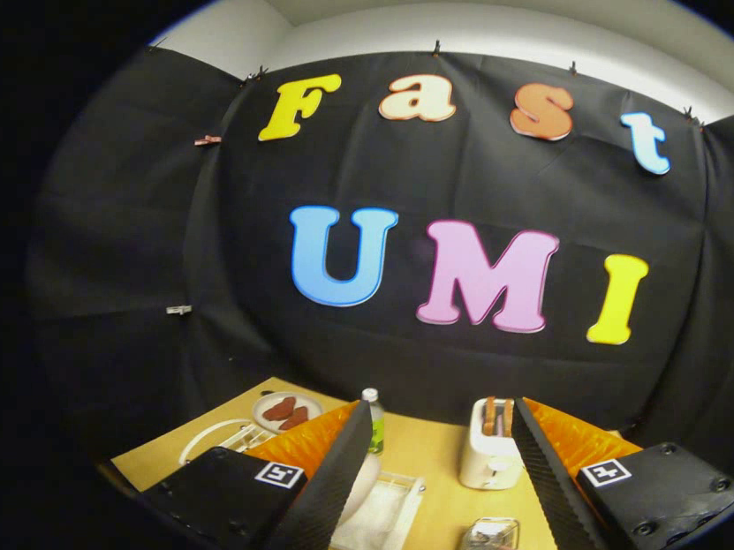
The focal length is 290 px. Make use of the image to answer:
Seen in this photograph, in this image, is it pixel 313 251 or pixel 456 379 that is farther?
pixel 313 251

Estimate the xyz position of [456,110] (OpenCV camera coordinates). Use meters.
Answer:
(0.213, -0.545, 0.675)

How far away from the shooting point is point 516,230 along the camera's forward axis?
651 millimetres

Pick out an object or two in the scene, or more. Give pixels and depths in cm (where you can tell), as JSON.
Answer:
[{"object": "small basket", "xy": [489, 540]}, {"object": "wooden table", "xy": [441, 465], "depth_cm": 48.7}, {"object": "clear dish rack", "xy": [383, 523]}]

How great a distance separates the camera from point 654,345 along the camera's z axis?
520 millimetres

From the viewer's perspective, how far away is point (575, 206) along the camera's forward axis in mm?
594

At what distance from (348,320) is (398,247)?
26.9cm

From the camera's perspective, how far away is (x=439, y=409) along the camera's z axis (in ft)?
2.390

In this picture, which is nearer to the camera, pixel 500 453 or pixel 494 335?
pixel 500 453

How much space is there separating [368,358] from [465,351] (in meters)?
0.273

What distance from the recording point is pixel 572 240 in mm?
602

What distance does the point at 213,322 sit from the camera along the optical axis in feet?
3.117

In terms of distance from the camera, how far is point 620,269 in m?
0.560

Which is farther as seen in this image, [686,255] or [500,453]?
[686,255]

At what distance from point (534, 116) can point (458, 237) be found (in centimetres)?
48.3

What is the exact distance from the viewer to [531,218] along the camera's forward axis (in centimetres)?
63.7

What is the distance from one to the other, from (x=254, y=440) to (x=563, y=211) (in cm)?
100.7

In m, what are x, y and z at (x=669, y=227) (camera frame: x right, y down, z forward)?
(0.860, -0.187, 0.488)
